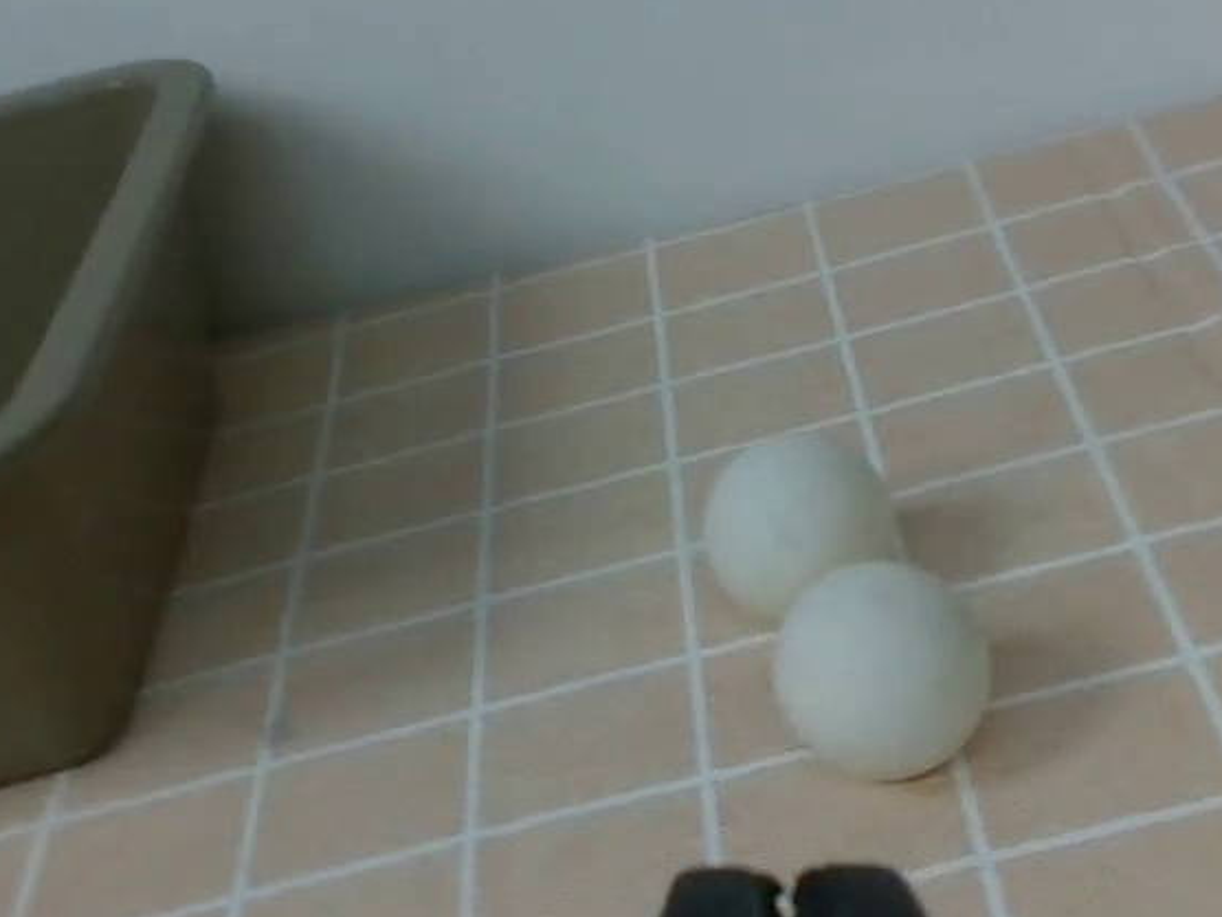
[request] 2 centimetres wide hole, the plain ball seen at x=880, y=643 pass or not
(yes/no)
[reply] no
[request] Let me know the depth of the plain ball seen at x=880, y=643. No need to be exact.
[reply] approx. 35 centimetres
